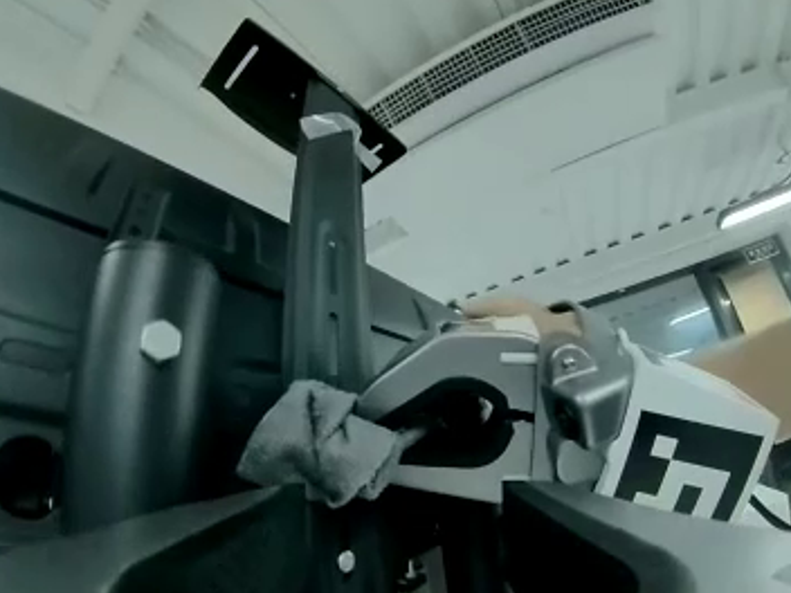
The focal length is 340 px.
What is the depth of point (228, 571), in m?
0.06
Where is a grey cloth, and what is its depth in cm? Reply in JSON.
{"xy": [308, 439], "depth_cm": 12.7}
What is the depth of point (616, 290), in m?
3.23
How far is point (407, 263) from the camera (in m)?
2.83
